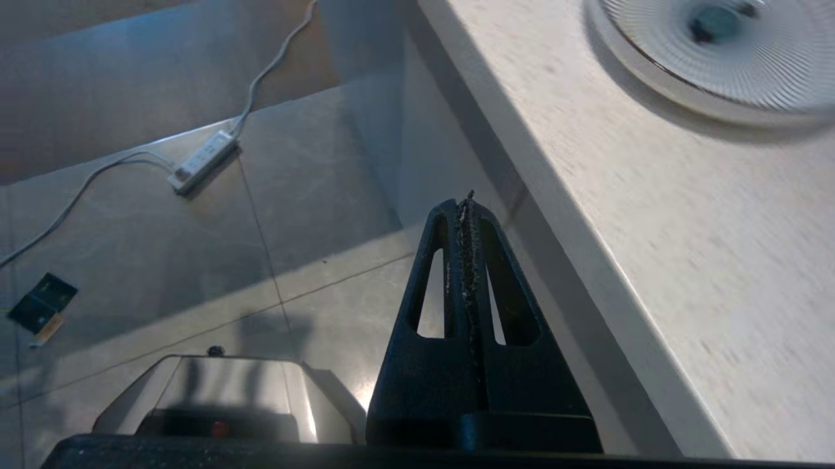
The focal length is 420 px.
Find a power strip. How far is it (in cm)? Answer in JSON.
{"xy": [192, 171], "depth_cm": 108.6}
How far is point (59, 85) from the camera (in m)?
1.22
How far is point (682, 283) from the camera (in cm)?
20.8
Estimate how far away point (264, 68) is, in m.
1.27
